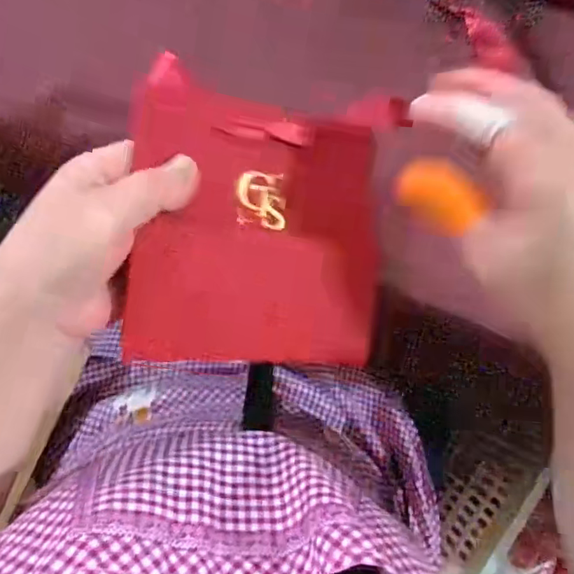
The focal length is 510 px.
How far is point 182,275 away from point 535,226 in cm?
17.3

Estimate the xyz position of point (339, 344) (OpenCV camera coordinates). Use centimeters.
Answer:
(3.1, 3.4, 30.2)

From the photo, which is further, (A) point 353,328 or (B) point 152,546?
(A) point 353,328

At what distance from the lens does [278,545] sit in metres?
0.246

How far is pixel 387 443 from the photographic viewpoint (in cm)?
48.8

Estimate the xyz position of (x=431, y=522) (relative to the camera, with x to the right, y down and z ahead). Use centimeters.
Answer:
(13.3, 21.6, 46.8)

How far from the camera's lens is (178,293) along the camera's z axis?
0.887 ft

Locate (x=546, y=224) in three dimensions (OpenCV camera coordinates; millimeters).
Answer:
(115, -28, 227)

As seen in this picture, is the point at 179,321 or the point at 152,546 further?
the point at 179,321

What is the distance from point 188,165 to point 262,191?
1.75 inches

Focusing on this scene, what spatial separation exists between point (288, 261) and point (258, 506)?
132mm

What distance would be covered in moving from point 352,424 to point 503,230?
30.8 cm

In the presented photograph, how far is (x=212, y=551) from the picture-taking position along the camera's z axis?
0.233 m

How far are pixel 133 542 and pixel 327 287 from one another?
0.162 metres

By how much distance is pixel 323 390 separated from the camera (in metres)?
0.512

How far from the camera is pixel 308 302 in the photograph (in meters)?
0.299

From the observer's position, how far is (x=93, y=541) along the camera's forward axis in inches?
8.15

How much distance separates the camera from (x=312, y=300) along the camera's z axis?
0.299m

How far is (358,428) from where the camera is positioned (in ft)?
1.630

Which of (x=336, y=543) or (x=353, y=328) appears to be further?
(x=353, y=328)

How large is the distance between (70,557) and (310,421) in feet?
0.876

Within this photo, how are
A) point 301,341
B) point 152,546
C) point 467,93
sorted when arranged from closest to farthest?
point 152,546, point 467,93, point 301,341

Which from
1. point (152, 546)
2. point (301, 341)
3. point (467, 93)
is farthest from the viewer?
point (301, 341)
